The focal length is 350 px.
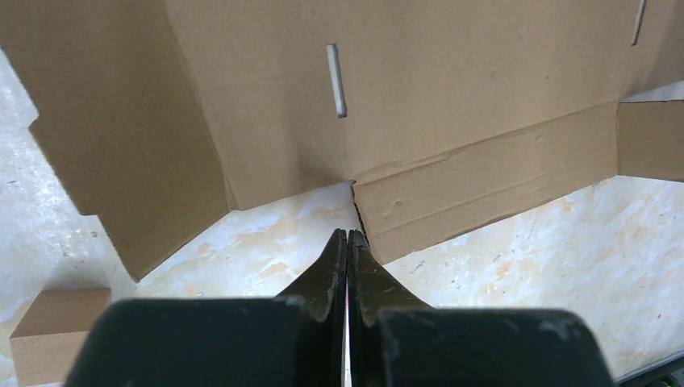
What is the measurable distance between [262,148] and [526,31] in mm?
136

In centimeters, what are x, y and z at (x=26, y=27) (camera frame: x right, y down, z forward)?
(-7.7, -4.0, 8.3)

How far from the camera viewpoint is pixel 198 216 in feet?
0.443

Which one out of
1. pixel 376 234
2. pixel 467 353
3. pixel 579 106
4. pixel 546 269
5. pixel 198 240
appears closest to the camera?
pixel 467 353

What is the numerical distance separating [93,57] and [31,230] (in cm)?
7.7

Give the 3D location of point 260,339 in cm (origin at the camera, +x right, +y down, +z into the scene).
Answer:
(-0.8, 1.3, 3.1)

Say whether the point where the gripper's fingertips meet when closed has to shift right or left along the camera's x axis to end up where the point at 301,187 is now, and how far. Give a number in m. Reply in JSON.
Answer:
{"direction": "left", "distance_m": 0.021}

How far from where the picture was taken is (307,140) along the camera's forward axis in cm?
15.1

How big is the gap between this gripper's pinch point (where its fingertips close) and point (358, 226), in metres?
0.031

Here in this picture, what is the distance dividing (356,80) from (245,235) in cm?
8.5

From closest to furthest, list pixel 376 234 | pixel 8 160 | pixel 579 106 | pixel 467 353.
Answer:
1. pixel 467 353
2. pixel 8 160
3. pixel 376 234
4. pixel 579 106

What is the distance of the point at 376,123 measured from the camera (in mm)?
158

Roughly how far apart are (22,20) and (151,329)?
0.095 meters

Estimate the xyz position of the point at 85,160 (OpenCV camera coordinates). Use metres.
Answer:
(-0.074, -0.009, 0.097)

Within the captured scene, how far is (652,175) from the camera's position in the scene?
206 mm

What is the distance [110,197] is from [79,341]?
0.210 ft

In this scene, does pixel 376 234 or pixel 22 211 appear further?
pixel 376 234

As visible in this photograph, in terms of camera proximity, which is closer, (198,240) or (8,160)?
(8,160)

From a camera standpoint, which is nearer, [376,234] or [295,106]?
[295,106]

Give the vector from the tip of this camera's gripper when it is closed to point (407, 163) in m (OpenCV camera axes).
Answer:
(0.030, -0.034, 0.023)

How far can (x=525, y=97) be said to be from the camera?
18.1cm

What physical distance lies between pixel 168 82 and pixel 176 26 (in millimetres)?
20

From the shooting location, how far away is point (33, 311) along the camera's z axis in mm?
129

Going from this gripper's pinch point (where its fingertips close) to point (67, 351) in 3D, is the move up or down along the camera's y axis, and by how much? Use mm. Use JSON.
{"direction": "down", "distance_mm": 39}

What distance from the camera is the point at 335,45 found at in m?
0.138

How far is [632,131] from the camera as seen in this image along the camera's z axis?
0.206 meters

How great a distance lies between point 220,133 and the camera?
0.451 feet
